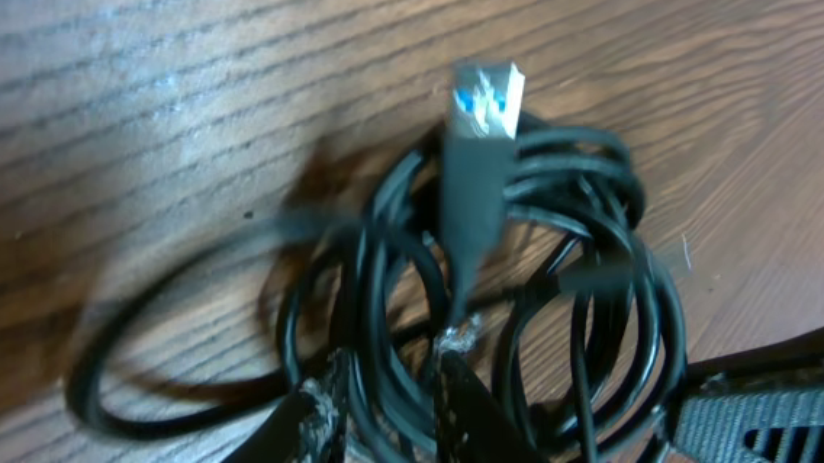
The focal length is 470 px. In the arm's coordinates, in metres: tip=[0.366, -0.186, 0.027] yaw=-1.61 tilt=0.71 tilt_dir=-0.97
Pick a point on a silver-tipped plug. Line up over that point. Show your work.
Silver-tipped plug: at (489, 83)
Going straight down, the gripper lands at: (312, 319)
Error right in the picture ≈ 0.033 m
Error up in the picture ≈ 0.061 m
Picture right, in the arm's axes = (cos(yaw), sin(yaw)) = (cos(-1.61), sin(-1.61)) = (-0.039, -0.999)
Picture up, in the arm's axes = (-sin(yaw), cos(yaw)) = (0.999, -0.039)
Move = error right × picture right + error up × picture up = 0.033 × (-0.039, -0.999) + 0.061 × (0.999, -0.039) = (0.060, -0.035) m
New position = tip + move = (0.366, -0.186) + (0.060, -0.035) = (0.426, -0.221) m
Length of the move = √(0.060² + (-0.035)²) = 0.069 m
Lined up already (within 0.02 m)? 0.069 ≥ 0.02, so no
